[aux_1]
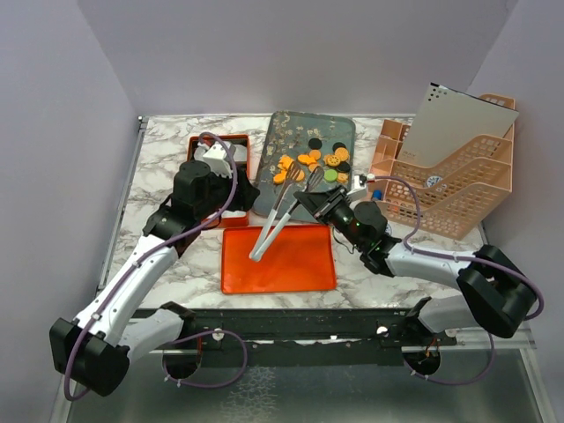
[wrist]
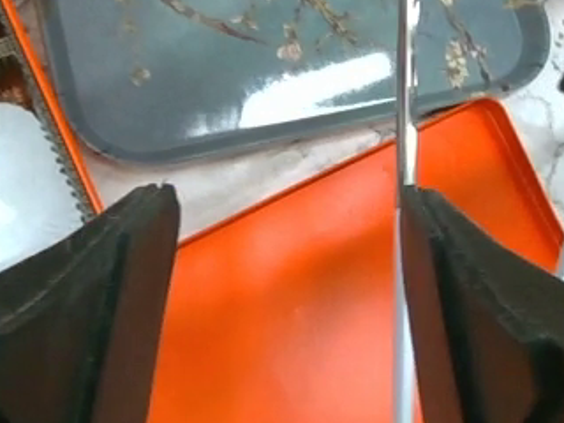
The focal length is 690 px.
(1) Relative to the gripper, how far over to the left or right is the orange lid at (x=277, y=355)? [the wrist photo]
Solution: 0.6 inches left.
